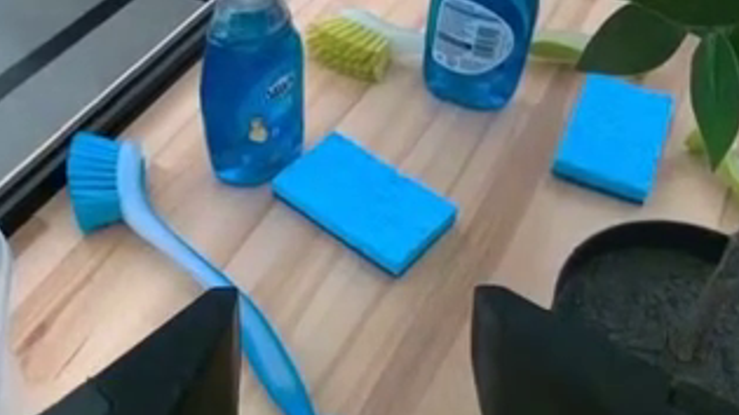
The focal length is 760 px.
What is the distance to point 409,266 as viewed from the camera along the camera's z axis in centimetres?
46.8

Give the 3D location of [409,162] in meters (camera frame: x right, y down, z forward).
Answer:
(0.026, -0.031, 0.530)

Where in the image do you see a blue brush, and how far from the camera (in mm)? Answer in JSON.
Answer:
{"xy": [181, 256], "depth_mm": 442}

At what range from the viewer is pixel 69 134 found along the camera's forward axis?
1.649 feet

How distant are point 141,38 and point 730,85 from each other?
6.398ft

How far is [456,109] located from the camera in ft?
1.872

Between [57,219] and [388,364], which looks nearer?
[388,364]

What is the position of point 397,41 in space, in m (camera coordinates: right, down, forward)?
(0.020, -0.129, 0.590)

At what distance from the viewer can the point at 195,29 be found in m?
0.594

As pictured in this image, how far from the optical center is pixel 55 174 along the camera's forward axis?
0.484 meters

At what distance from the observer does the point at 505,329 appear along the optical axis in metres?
0.092

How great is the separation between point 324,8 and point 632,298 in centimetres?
38.6

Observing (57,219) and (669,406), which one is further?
(57,219)

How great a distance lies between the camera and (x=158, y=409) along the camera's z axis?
0.068 m

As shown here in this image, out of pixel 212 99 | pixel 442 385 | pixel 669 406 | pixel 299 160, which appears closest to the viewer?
pixel 669 406

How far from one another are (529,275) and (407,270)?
7.4cm

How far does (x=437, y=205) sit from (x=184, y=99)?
0.687 feet

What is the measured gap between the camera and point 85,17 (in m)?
2.013
